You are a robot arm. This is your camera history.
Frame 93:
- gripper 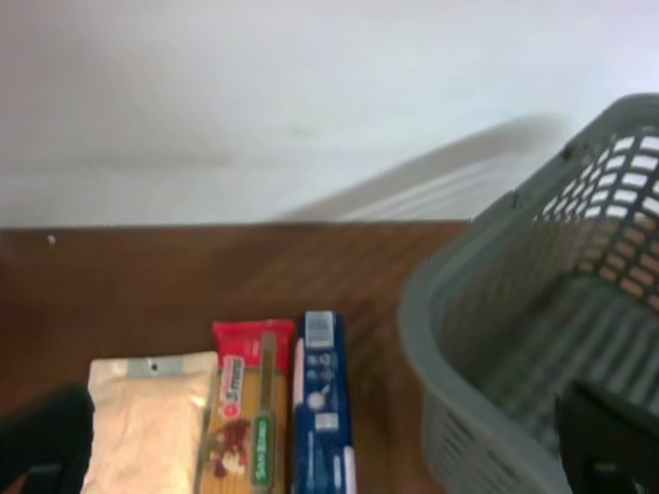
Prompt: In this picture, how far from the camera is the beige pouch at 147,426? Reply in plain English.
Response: The depth is 498 millimetres.

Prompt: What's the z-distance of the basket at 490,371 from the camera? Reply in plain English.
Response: Roughly 524 millimetres.

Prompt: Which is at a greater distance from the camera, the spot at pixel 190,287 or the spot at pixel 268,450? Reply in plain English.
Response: The spot at pixel 190,287, it's more distant.

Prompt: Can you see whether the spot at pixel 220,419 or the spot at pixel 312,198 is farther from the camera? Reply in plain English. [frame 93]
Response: the spot at pixel 312,198

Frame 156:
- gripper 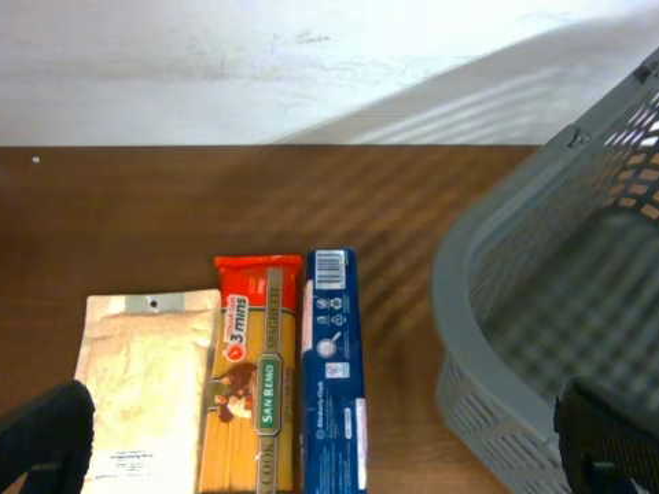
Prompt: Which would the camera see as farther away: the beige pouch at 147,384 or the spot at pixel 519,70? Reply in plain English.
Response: The spot at pixel 519,70 is further.

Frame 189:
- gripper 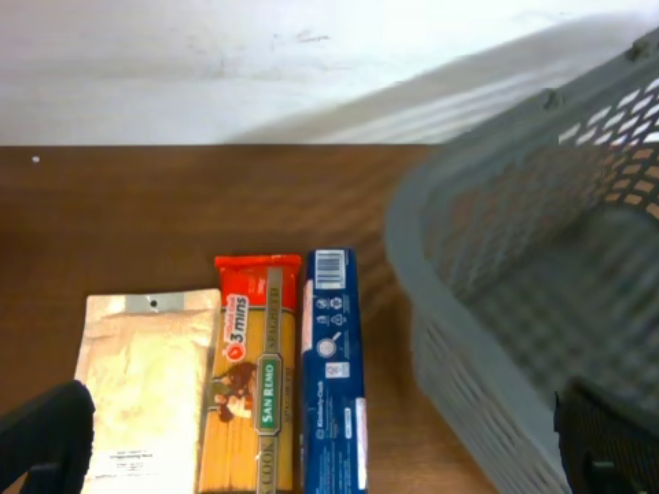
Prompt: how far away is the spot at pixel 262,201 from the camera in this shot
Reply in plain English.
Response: Somewhere near 608 millimetres.

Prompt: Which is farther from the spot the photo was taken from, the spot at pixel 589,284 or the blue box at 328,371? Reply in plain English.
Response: The more distant is the spot at pixel 589,284.

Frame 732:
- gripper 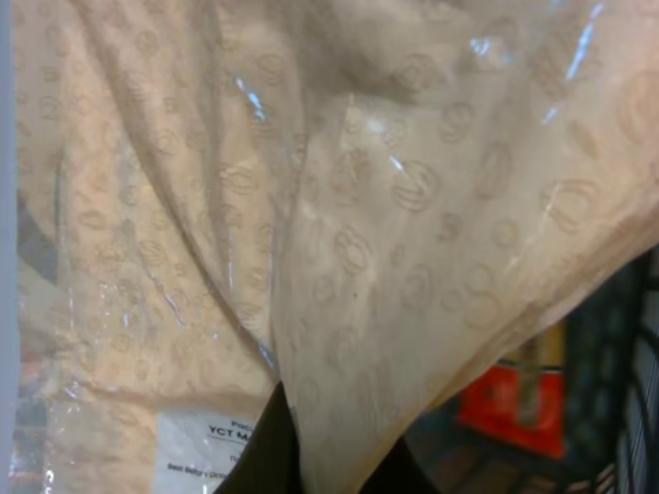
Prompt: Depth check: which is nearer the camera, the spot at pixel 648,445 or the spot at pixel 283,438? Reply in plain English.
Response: The spot at pixel 283,438 is closer to the camera.

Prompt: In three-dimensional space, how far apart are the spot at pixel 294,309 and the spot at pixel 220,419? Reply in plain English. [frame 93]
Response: Straight line: 181 millimetres.

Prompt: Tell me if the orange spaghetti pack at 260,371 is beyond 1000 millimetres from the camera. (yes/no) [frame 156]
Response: no

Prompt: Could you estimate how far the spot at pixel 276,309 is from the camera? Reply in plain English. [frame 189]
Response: 495 millimetres, roughly.

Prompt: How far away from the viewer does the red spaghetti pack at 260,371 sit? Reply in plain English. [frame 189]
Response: I'd estimate 459 millimetres.

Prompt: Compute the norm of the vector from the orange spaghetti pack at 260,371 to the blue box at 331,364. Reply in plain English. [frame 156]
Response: Estimated: 85 millimetres.

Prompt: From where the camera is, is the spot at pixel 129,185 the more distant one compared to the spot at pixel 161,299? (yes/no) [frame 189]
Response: yes

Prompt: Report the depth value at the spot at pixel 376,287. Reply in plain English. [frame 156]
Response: I'd estimate 539 millimetres.

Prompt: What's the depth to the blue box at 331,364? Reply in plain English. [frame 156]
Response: Depth: 419 millimetres.

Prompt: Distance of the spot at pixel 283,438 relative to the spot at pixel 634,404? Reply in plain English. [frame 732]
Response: About 399 millimetres, straight-line.

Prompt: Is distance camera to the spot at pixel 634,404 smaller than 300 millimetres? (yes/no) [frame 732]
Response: no

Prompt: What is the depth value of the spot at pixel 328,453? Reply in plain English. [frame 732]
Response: 66 millimetres from the camera.

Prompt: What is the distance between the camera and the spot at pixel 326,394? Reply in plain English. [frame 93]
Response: Roughly 462 millimetres from the viewpoint.

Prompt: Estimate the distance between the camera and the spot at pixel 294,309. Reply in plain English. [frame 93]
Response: That's 620 millimetres.

